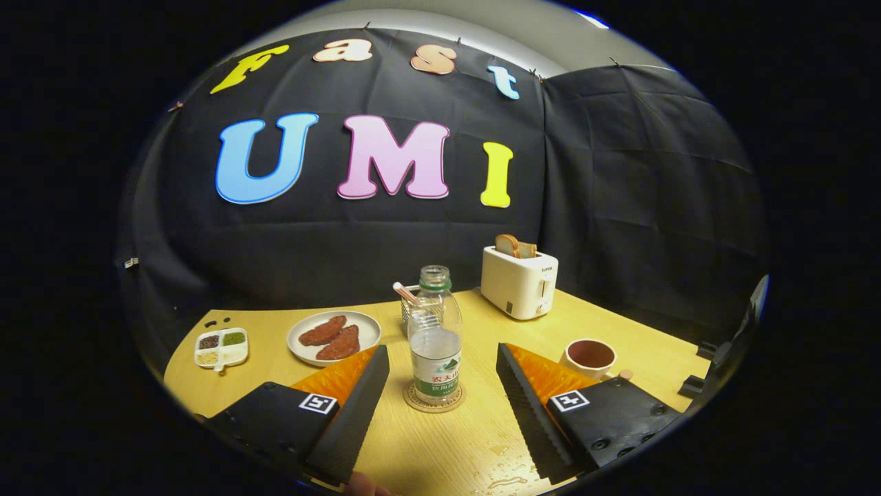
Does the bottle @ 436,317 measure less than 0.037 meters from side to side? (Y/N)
N
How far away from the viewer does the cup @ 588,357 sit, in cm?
25.2 centimeters
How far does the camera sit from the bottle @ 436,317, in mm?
208 millimeters
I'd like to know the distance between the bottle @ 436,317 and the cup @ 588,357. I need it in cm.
24.5 centimeters
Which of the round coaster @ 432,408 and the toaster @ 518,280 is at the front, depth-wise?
The round coaster
